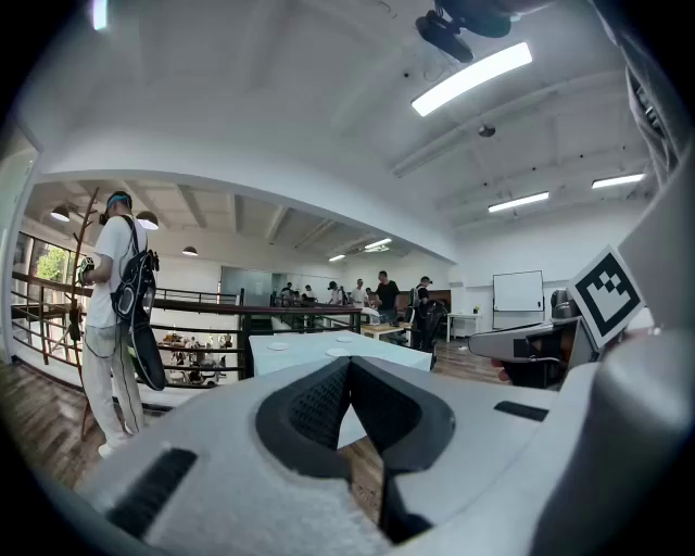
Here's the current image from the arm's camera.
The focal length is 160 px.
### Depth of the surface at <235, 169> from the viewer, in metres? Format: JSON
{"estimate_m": 1.258}

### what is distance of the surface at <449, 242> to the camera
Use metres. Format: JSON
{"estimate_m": 3.754}

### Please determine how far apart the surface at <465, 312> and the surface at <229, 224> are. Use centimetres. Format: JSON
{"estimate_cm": 834.5}

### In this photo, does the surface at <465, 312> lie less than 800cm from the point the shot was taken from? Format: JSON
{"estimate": true}

